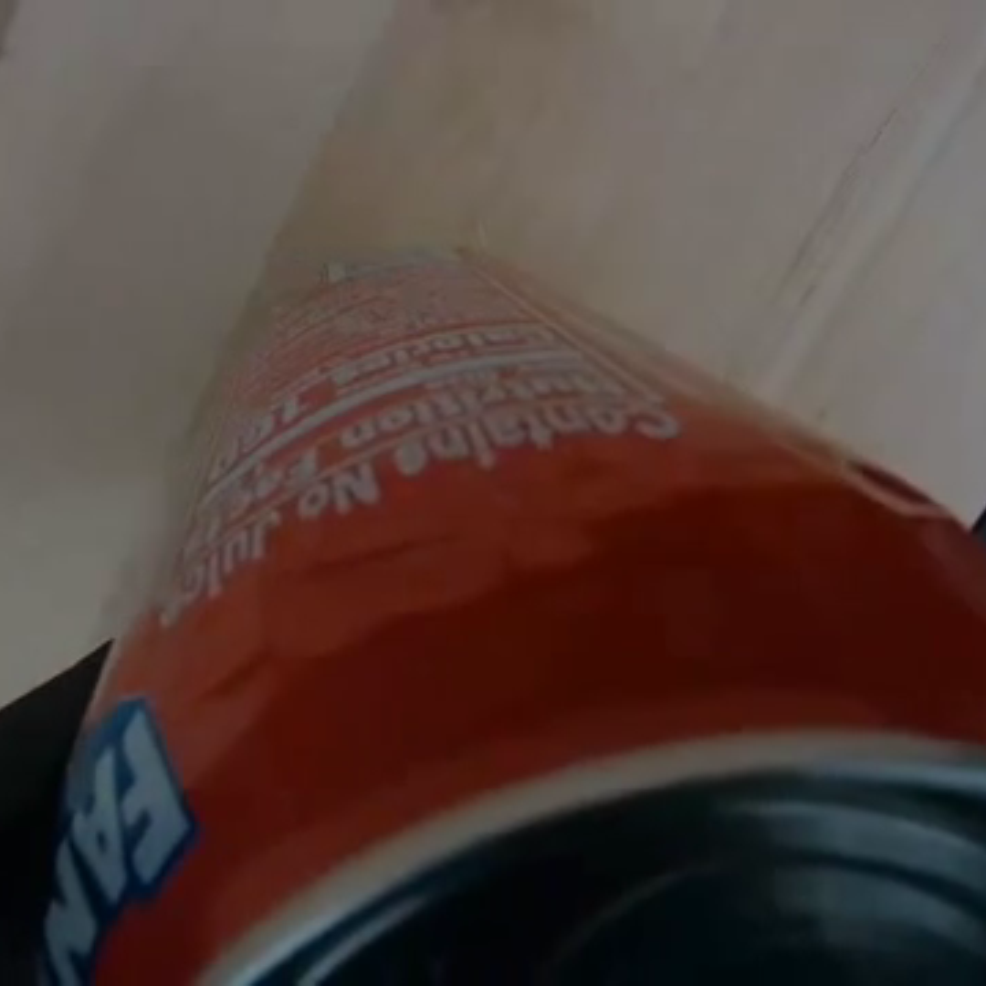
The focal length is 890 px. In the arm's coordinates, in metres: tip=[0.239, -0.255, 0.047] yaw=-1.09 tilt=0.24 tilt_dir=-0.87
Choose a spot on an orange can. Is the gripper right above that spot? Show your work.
Orange can: pixel (623, 658)
Spot straight below the gripper: (389, 514)
Gap right in the picture ≈ -0.011 m, ignoring height (the point only appears right of the landing spot because of the viewpoint)
Gap up in the picture ≈ 0.028 m, ignoring height (the point only appears below the landing spot because of the viewpoint)
Picture right, in the arm's axes = (cos(yaw), sin(yaw)) = (cos(-1.09), sin(-1.09)) = (0.462, -0.887)
Picture up, in the arm's axes = (-sin(yaw), cos(yaw)) = (0.887, 0.462)
Move = gap right · picture right + gap up · picture up = -0.011 · (0.462, -0.887) + 0.028 · (0.887, 0.462) = (0.020, 0.023) m
New position = tip + move = (0.239, -0.255) + (0.020, 0.023) = (0.259, -0.232) m
Distance to move = √(0.020² + 0.023²) = 0.030 m
Lined up (within 0.02 m)? 0.030 ≥ 0.02, so no
